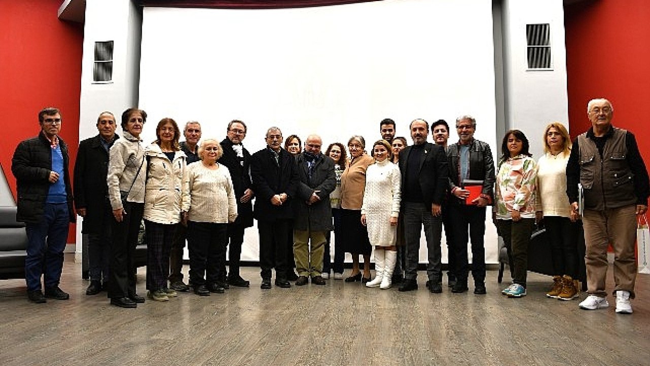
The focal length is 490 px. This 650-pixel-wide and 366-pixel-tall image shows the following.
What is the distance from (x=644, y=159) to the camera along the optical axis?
572 centimetres

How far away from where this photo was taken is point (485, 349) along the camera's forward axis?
6.89ft

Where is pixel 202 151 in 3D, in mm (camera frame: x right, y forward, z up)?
(-950, 3781, 242)

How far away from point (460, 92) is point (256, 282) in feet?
11.8

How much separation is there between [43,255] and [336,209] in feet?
8.34

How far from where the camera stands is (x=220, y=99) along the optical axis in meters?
6.64

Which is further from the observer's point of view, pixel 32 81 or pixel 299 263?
pixel 32 81

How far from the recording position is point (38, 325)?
2.54 metres

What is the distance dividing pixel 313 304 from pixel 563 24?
559 centimetres

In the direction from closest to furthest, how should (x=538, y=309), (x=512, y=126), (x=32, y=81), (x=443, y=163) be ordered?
(x=538, y=309) → (x=443, y=163) → (x=512, y=126) → (x=32, y=81)

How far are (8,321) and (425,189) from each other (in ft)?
9.45

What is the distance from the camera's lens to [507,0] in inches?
250

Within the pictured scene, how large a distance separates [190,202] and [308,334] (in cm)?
172

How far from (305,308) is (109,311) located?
119 cm

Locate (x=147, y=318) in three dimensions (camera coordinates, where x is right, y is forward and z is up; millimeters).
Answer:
(-1000, 2750, -763)

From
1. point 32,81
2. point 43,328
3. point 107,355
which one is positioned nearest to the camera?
point 107,355

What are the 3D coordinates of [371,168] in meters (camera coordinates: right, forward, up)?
(0.40, 4.21, 0.13)

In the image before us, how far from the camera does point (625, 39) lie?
6.17 m

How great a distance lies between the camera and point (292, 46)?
21.8 feet

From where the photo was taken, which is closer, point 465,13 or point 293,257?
point 293,257

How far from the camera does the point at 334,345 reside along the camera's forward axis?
2.15 metres

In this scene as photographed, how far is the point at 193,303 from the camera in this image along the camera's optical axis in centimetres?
329
